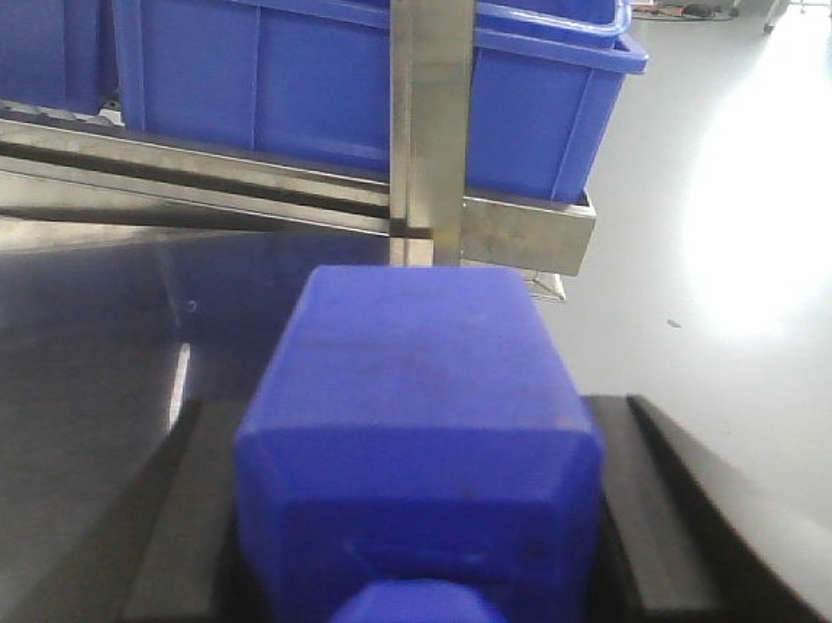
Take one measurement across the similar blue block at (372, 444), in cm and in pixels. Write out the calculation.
True size: about 3.9 cm
Opposite edges: (236, 444), (600, 444)
Size in pixels = 600 - 236 = 364 px
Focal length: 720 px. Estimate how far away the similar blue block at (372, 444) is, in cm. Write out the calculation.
Depth = focal length * true size / size in pixels = 720 * 3.9 / 364 = 7.7 cm
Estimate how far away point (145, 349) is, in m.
0.478
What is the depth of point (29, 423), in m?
0.419
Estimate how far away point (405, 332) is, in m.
0.105
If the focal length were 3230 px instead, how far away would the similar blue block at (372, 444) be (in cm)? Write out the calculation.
Depth = focal length * true size / size in pixels = 3230 * 3.9 / 364 = 34.6 cm
